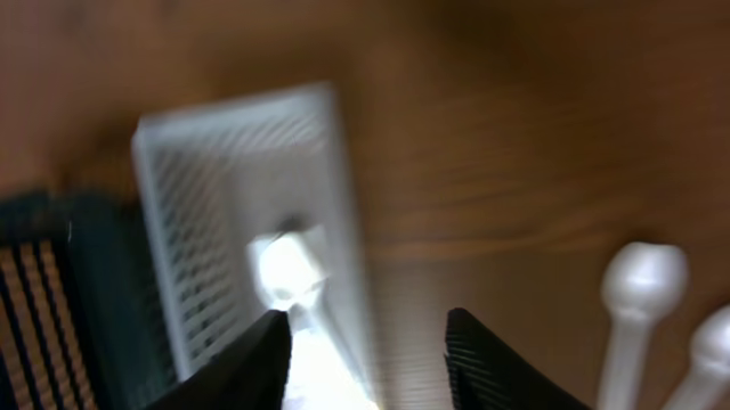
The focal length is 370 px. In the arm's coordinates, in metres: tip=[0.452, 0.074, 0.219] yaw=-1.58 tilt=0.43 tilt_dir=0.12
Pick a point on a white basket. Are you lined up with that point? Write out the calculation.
White basket: pixel (240, 163)
Where the gripper would land: (378, 243)
Gap right in the image ≈ -0.124 m
Gap up in the image ≈ 0.070 m
Image right, in the arm's axes = (cos(yaw), sin(yaw)) = (cos(-1.58), sin(-1.58)) = (-0.009, -1.000)
Image up, in the arm's axes = (-sin(yaw), cos(yaw)) = (1.000, -0.009)
Move = gap right × image right + gap up × image up = -0.124 × (-0.009, -1.000) + 0.070 × (1.000, -0.009) = (0.071, 0.123) m
Goal = tip + move = (0.452, 0.074) + (0.071, 0.123) = (0.523, 0.197) m
Distance to move = √(0.071² + 0.123²) = 0.142 m
Lined up (within 0.02 m)? 0.142 ≥ 0.02, so no
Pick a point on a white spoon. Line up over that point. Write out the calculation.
White spoon: pixel (645, 280)
Where the gripper would land: (378, 243)
Gap right in the image ≈ 0.218 m
Gap up in the image ≈ -0.027 m
Image right, in the arm's axes = (cos(yaw), sin(yaw)) = (cos(-1.58), sin(-1.58)) = (-0.009, -1.000)
Image up, in the arm's axes = (-sin(yaw), cos(yaw)) = (1.000, -0.009)
Move = gap right × image right + gap up × image up = 0.218 × (-0.009, -1.000) + (-0.027) × (1.000, -0.009) = (-0.029, -0.218) m
Goal = tip + move = (0.452, 0.074) + (-0.029, -0.218) = (0.423, -0.144) m
Distance to move = √((-0.029)² + (-0.218)²) = 0.220 m
Lined up before moving (within 0.02 m)? 0.220 ≥ 0.02, so no
